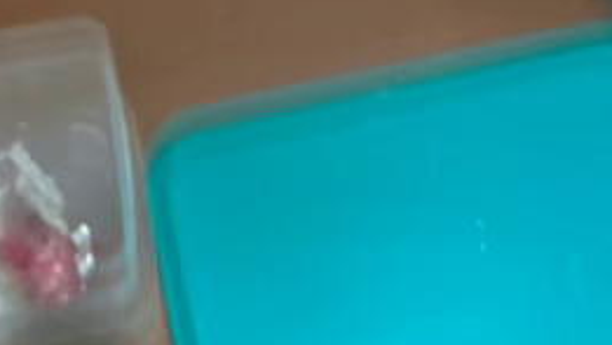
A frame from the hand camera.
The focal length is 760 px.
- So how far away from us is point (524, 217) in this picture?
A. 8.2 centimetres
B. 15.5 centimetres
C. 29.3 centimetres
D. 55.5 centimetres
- D. 55.5 centimetres
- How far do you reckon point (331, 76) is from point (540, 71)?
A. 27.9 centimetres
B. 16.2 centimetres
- B. 16.2 centimetres
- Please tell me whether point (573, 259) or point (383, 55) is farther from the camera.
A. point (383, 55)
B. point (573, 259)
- A. point (383, 55)
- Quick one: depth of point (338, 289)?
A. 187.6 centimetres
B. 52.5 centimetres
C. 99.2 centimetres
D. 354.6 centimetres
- B. 52.5 centimetres
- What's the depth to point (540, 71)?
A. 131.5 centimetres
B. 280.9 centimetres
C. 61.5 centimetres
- C. 61.5 centimetres
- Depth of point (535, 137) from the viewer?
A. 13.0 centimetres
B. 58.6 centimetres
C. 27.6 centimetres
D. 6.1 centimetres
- B. 58.6 centimetres
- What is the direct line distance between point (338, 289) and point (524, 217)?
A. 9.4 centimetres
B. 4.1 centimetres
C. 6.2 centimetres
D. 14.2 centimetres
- D. 14.2 centimetres
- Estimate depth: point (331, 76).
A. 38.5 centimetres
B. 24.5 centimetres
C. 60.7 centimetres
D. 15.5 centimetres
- C. 60.7 centimetres
